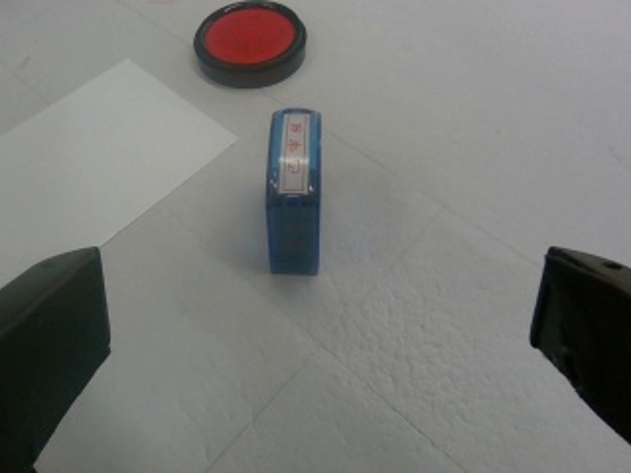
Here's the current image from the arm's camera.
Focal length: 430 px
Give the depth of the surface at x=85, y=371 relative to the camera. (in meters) 0.08 m
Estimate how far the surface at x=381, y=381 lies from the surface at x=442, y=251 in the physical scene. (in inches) 3 in
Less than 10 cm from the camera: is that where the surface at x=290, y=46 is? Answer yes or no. No
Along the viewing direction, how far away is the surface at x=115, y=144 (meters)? 0.23 m
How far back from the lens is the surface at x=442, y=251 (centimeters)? 20 cm
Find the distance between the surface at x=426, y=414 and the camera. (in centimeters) 17 cm
